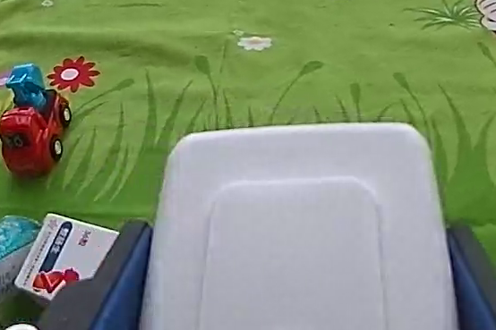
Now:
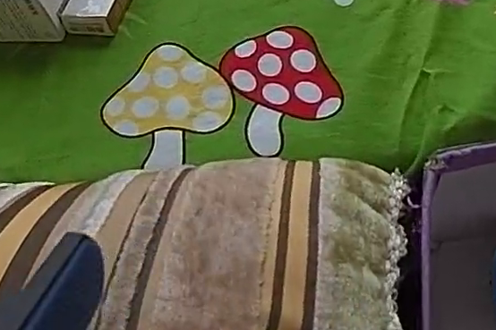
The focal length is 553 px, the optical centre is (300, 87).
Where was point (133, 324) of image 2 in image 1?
out of view
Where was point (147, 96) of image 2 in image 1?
out of view
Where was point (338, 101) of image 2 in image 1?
out of view
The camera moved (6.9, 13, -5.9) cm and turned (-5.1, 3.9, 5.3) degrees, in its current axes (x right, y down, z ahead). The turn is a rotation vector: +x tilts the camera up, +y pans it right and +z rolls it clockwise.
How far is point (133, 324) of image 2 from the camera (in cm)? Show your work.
Match in image 1: out of view, so can't triangulate
Estimated depth ≈ 12.4 cm
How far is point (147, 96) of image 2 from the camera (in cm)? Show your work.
Match in image 1: out of view, so can't triangulate
Estimated depth ≈ 25.8 cm
